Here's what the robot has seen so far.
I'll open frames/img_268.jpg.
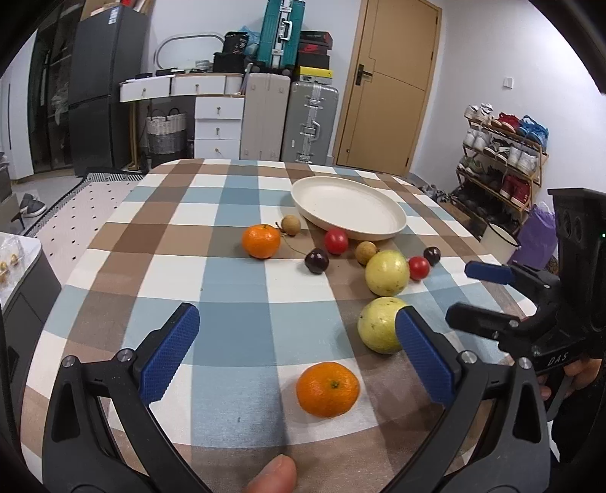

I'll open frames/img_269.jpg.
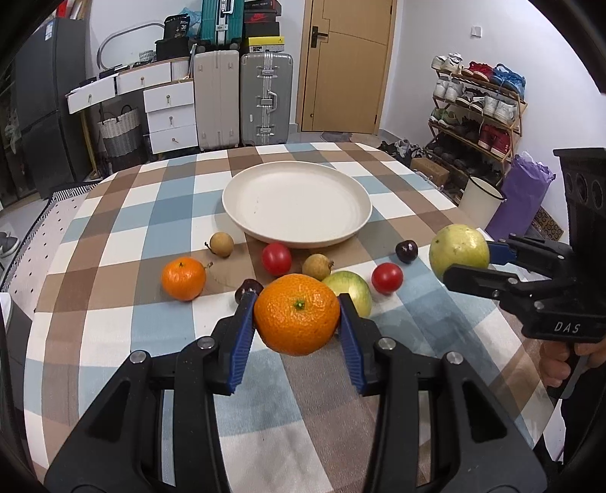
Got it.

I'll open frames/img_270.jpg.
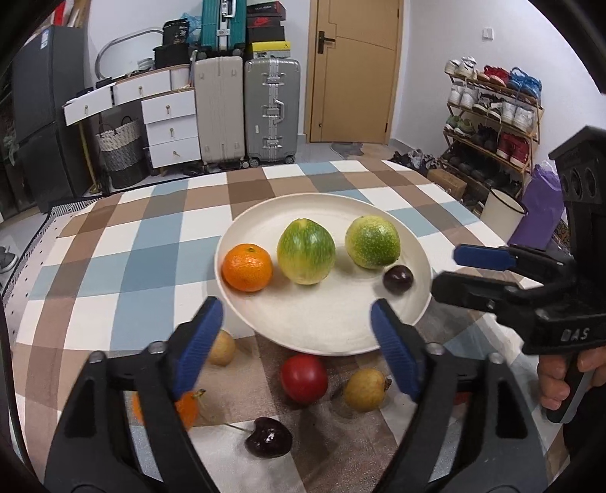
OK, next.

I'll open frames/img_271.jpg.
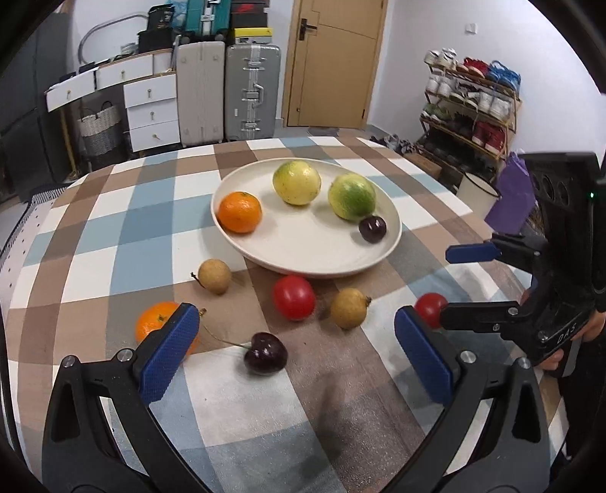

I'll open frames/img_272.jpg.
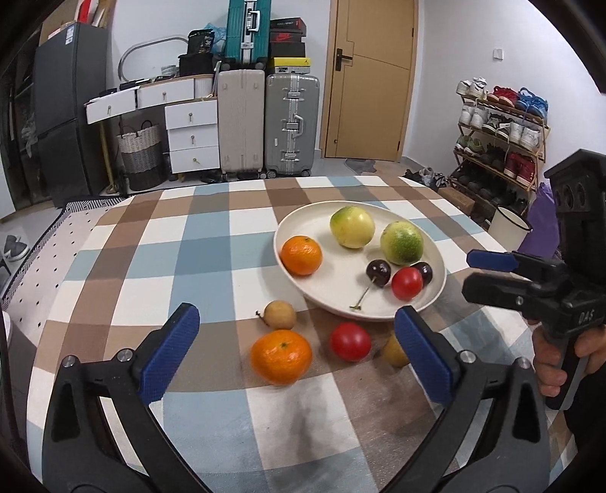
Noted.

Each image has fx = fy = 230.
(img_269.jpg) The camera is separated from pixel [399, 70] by 199.7 centimetres.
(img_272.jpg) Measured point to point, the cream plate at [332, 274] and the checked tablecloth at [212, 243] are 17.0 centimetres apart.
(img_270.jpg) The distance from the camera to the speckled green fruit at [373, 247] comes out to 22.4 centimetres.
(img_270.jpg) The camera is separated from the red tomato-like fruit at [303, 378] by 13.8 centimetres.
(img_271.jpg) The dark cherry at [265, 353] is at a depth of 14.2 centimetres.
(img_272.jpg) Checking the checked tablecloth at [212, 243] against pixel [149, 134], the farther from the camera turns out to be pixel [149, 134].
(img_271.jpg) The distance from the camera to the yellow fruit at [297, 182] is 27.6 centimetres.
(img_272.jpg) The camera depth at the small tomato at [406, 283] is 23.7 centimetres.
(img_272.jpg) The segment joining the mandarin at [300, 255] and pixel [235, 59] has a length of 193.1 centimetres.
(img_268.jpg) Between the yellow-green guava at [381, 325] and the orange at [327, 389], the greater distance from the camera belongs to the yellow-green guava.
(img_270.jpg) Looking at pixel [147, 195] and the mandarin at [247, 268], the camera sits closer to the mandarin at [247, 268].
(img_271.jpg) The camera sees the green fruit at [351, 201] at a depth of 26.3 centimetres.
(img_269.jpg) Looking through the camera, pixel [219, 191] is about 38.9 centimetres away.
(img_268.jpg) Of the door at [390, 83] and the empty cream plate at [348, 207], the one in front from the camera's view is the empty cream plate.
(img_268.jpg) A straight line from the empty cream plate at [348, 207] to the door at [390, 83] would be 249.0 centimetres long.
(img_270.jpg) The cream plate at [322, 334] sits 19.4 centimetres from the camera.
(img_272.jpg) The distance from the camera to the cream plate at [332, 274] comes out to 28.0 centimetres.
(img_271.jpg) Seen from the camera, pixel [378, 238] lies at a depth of 25.7 centimetres.
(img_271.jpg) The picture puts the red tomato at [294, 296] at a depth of 17.5 centimetres.
